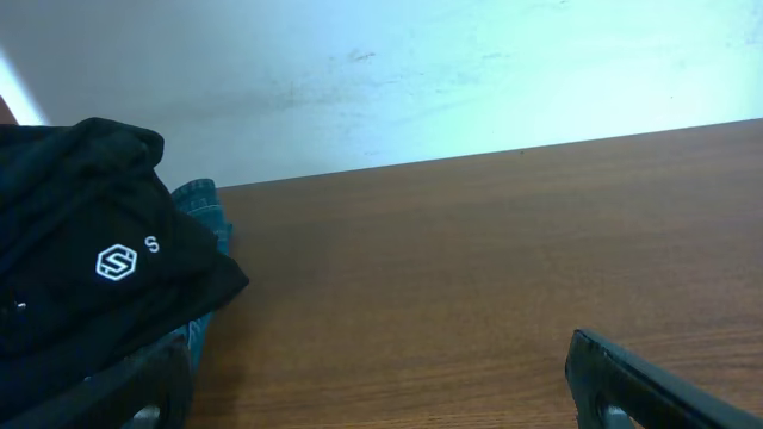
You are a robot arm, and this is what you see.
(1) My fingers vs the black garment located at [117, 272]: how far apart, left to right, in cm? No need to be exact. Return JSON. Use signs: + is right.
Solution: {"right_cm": -17}
